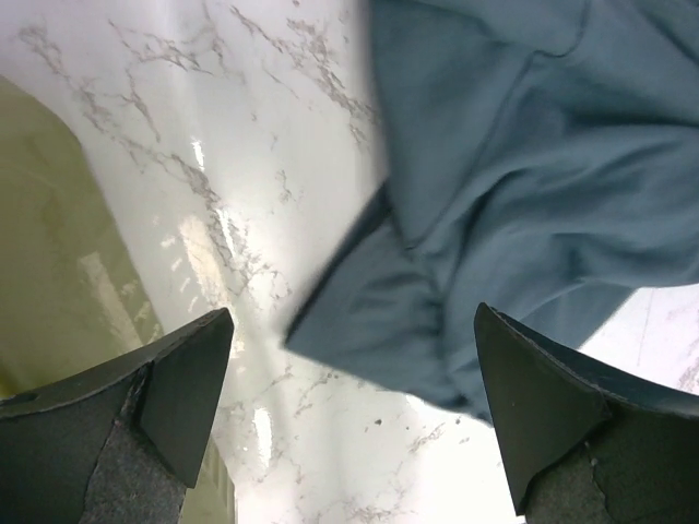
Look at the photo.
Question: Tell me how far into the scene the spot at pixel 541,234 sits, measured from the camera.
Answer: 27.5 cm.

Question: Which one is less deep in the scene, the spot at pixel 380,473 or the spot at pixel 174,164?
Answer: The spot at pixel 174,164.

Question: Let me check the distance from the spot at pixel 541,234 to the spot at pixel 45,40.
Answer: 29.2 cm.

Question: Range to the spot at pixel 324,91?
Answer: 24.0 cm.

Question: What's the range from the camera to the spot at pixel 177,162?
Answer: 23.8 cm.

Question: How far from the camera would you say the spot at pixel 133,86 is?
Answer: 22.0 cm.

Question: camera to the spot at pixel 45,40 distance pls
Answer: 20.5 cm.

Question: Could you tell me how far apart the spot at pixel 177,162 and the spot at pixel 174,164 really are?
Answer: 0.2 cm.

